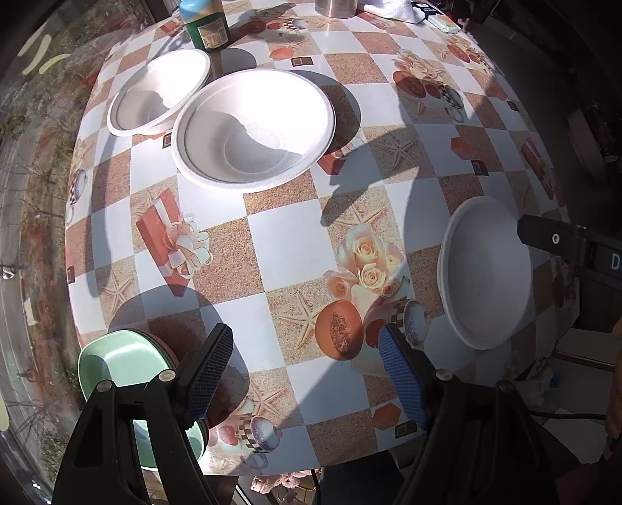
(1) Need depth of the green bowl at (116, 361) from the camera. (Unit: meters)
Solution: 0.172
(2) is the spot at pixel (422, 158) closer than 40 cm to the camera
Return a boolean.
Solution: true
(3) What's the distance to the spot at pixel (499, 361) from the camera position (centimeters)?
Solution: 19.2
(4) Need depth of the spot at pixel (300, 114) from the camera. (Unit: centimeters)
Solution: 18.1
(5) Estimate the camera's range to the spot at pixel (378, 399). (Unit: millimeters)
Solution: 189
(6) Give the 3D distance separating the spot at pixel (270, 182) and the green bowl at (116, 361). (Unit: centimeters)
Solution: 23.0
